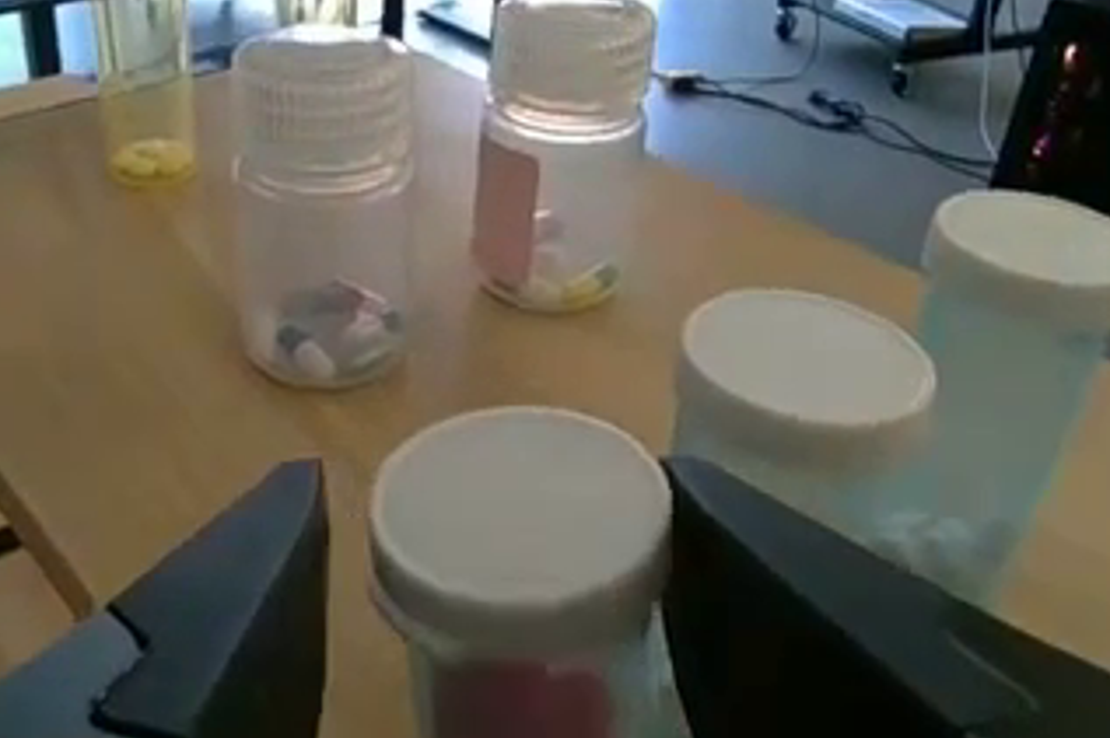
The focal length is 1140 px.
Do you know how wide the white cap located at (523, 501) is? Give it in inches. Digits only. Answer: 1.0
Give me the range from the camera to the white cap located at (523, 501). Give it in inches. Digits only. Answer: 3.9
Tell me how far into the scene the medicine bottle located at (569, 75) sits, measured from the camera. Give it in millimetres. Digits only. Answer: 221
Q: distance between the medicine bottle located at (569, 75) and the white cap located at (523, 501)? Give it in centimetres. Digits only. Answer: 13.9
